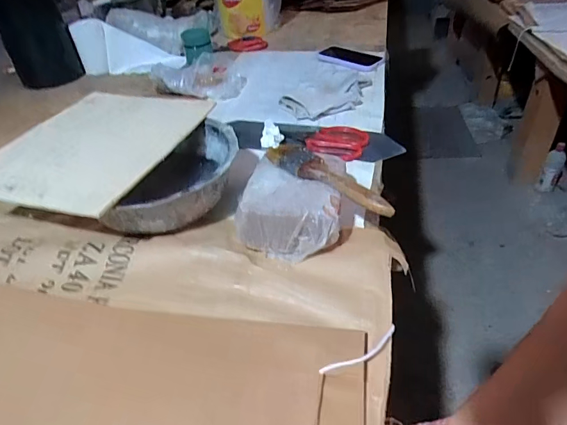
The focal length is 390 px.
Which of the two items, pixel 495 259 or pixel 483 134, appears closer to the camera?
pixel 495 259

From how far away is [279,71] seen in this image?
36.57 inches

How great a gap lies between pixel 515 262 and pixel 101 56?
4.618 ft

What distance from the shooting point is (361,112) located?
732 millimetres

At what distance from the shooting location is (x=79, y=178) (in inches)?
18.86

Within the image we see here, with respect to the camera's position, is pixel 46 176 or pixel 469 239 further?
pixel 469 239

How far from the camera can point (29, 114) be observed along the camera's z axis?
32.73 inches

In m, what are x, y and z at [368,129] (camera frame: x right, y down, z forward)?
(0.148, -0.144, 0.680)

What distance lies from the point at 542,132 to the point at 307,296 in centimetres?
138.7

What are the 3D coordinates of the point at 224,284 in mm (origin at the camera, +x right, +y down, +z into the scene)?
(-64, 79, 428)

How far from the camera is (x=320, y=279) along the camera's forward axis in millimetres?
420

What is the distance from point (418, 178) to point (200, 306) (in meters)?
1.534

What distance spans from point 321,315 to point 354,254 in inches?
3.54

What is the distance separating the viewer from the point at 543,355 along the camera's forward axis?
11.12 inches

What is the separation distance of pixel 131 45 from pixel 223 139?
2.081ft

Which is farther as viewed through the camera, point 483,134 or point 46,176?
point 483,134

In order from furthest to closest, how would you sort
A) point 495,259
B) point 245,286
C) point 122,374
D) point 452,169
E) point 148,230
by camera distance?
point 452,169, point 495,259, point 148,230, point 245,286, point 122,374

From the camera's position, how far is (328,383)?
1.054ft

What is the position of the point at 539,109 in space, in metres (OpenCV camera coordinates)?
(0.887, -0.357, 1.357)

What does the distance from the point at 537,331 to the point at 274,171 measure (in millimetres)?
313

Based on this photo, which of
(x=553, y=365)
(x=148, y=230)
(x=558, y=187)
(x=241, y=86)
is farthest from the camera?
(x=558, y=187)

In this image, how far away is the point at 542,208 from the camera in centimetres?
145.6

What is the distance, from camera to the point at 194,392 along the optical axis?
329mm
